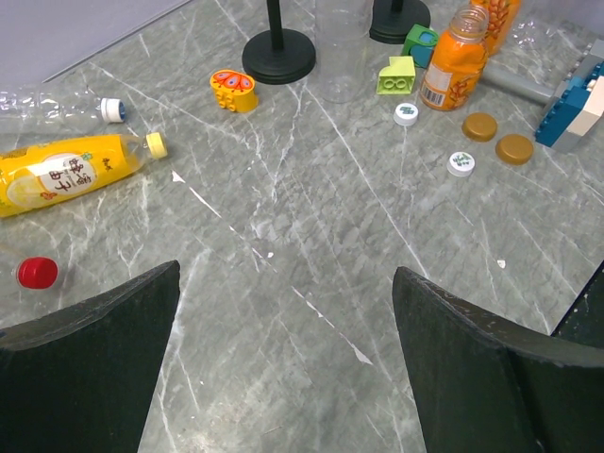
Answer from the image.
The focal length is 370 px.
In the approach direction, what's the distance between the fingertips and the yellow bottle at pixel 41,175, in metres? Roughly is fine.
0.22
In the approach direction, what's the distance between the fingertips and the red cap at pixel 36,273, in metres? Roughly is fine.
0.11
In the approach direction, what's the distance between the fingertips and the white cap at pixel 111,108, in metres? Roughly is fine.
0.35
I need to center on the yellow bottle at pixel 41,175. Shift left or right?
left
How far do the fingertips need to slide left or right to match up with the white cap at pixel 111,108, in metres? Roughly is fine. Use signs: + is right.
-0.25
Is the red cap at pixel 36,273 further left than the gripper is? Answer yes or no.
yes
